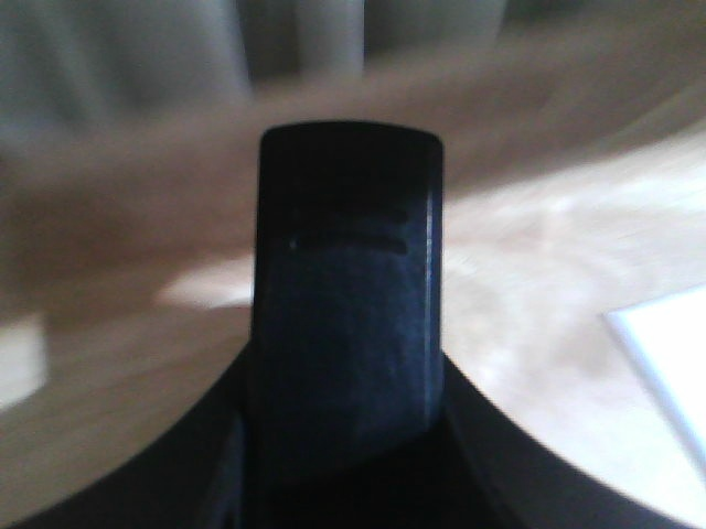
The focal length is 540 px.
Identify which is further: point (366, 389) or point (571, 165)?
point (571, 165)

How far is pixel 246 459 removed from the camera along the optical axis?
8.8 centimetres

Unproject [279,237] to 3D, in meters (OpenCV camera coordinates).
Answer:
(-0.010, 0.000, 0.092)

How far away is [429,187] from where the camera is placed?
94 millimetres

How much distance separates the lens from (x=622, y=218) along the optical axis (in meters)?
0.218

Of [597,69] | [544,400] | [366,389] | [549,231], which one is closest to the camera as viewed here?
[366,389]

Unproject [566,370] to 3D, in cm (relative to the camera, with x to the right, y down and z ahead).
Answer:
(7.7, 4.5, 18.5)

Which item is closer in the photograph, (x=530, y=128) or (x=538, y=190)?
(x=538, y=190)

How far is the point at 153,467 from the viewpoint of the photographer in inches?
2.95

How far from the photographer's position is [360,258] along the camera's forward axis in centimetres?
9.1

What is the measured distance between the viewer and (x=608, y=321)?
0.202 metres

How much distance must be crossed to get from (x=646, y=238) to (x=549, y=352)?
6.8 cm

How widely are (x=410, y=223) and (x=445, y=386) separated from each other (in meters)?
0.032

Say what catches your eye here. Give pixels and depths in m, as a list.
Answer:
- stapler (344, 254): 0.091 m

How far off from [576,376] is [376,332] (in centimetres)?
12.5

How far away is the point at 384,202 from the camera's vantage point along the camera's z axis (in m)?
0.093

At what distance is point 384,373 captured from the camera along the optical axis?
87 mm

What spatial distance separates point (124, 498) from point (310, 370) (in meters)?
0.031
